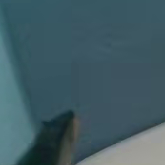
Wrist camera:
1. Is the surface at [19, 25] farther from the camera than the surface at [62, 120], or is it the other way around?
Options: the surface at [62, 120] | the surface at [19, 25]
the surface at [19, 25]
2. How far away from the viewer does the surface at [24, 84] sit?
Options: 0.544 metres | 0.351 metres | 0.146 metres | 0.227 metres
0.544 metres
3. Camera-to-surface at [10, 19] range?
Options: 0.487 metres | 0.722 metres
0.487 metres
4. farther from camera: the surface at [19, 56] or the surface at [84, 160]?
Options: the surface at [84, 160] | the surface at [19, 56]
the surface at [84, 160]
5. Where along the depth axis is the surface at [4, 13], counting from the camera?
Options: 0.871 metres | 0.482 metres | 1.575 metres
0.482 metres
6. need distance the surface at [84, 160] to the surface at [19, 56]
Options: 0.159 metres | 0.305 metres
0.305 metres
